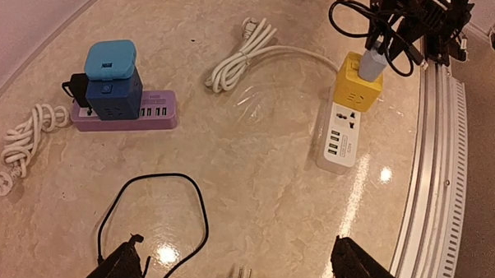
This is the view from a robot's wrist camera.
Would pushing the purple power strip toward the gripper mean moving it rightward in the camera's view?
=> Yes
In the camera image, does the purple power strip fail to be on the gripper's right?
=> Yes
